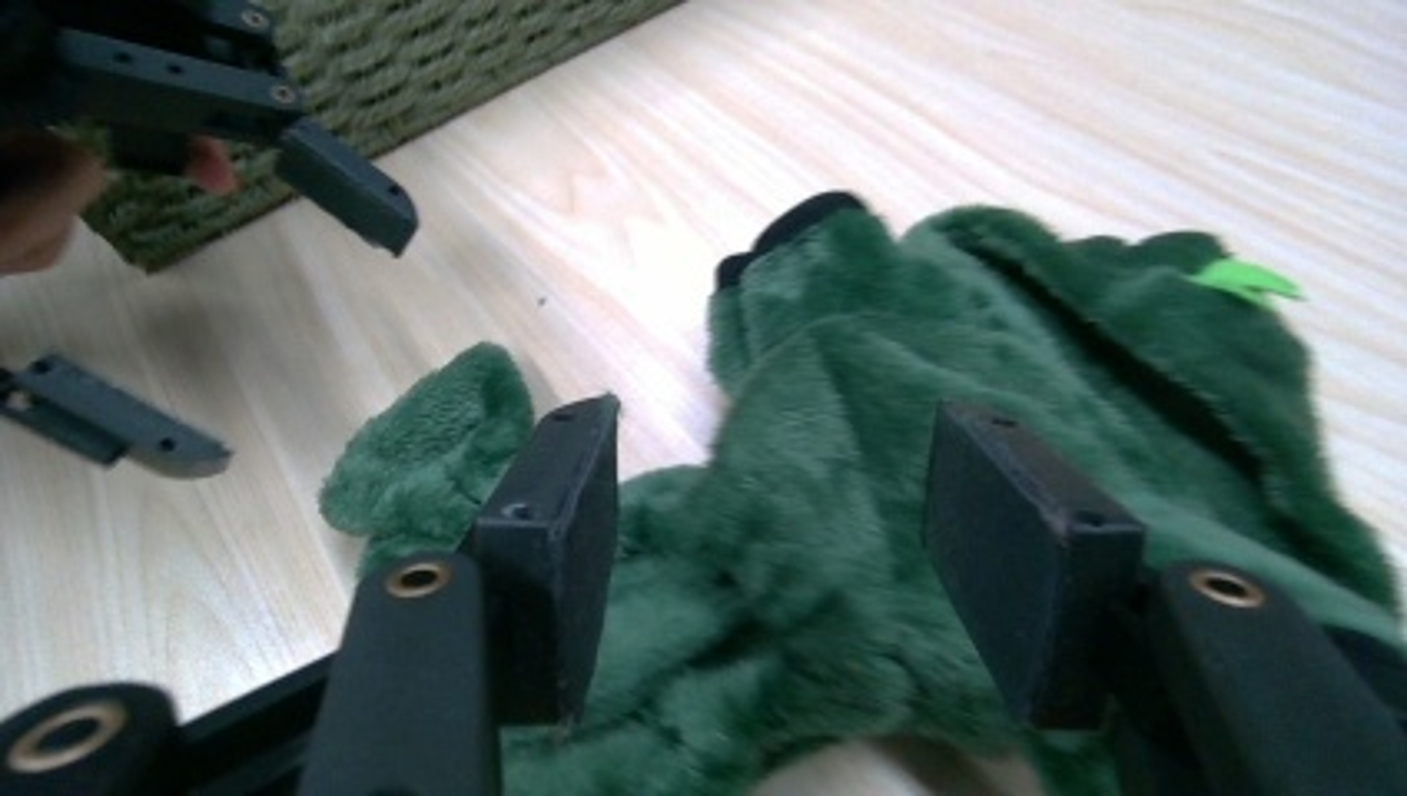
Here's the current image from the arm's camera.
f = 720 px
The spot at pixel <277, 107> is 8.1 centimetres above the table.
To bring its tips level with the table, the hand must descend 8.5 centimetres.
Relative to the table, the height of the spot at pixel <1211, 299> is 4.8 centimetres.
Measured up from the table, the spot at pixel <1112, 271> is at 4.4 centimetres.
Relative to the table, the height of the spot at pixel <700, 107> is 0.0 centimetres.
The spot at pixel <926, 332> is 4.6 centimetres above the table.
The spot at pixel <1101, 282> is 4.5 centimetres above the table.
